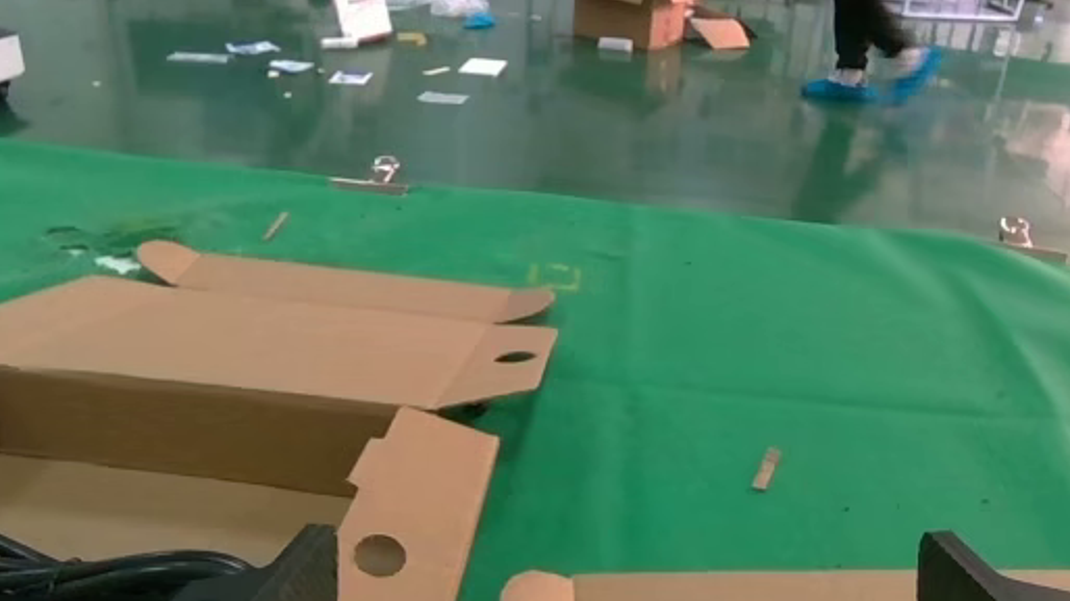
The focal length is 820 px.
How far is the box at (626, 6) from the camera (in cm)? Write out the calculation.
Actual size ≈ 55.4 cm
Edge pixels: (575, 1), (683, 12)
Size in the image = √((683 − 575)² + (12 − 1)²) = 109 px
Distance from the camera = focal length × actual size ÷ size in the image = 820 × 55.4 ÷ 109 = 416.8 cm
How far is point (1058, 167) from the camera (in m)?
3.002
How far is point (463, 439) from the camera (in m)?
0.379
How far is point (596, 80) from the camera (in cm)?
363.1
